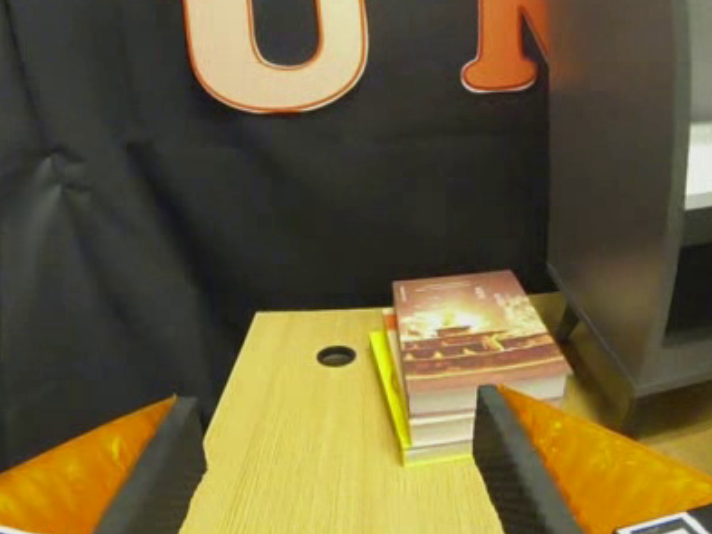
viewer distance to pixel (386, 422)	70.7 cm
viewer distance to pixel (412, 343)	67.6 cm
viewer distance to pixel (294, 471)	62.4 cm
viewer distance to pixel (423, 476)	60.5 cm
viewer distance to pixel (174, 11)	81.3 cm
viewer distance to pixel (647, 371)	50.7 cm
